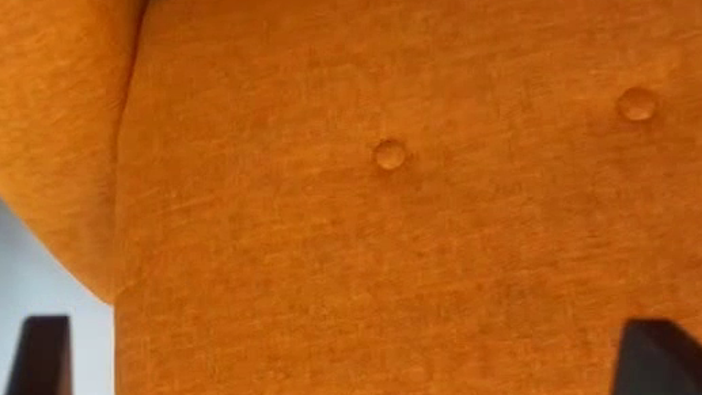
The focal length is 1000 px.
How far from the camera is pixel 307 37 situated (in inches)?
32.69

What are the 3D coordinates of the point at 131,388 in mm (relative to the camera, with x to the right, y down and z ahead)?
(-166, 146, 740)

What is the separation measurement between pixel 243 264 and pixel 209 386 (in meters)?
0.093

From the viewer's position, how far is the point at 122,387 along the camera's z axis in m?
0.744

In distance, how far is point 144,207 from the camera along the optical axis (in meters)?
0.806

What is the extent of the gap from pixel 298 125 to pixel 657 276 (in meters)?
0.279

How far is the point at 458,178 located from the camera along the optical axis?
710mm

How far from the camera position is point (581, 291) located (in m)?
0.652

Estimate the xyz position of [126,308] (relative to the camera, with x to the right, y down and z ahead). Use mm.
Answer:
(-177, 89, 774)

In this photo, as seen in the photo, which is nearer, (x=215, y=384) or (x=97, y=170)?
(x=215, y=384)

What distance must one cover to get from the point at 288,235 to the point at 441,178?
0.115 meters

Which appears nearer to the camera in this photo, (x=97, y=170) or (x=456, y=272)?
(x=456, y=272)

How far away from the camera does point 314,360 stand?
2.261 feet

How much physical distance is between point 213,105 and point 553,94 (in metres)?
0.268

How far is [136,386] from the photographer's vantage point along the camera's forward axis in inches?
29.01

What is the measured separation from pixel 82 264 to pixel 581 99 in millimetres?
505

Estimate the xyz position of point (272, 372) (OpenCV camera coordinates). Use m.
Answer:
(-0.055, 0.123, 0.695)

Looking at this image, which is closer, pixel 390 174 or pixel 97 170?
pixel 390 174

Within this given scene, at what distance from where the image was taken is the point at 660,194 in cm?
66.5

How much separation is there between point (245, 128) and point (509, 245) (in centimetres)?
23.6

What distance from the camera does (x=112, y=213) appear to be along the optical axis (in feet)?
3.068
